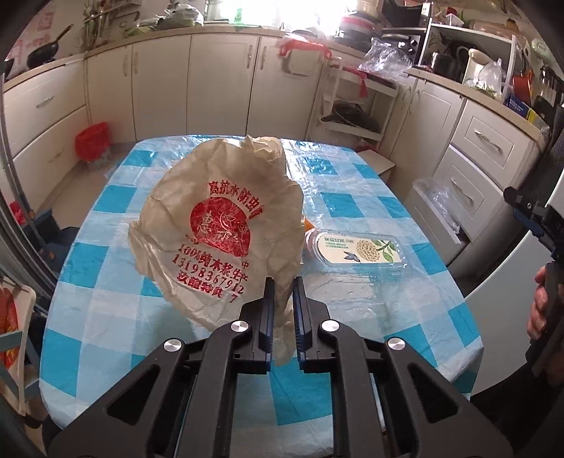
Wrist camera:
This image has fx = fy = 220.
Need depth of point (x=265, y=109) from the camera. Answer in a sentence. The distance between the lens and point (x=265, y=109) is 110.8 centimetres.
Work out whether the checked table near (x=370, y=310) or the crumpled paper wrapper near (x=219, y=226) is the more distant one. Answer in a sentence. Of the checked table near (x=370, y=310) and the crumpled paper wrapper near (x=219, y=226), the one farther from the camera is the checked table.
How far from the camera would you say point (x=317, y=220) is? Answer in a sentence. The distance from the camera to point (x=317, y=220) is 27.7 centimetres.
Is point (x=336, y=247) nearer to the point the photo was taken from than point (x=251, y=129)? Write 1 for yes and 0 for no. 1
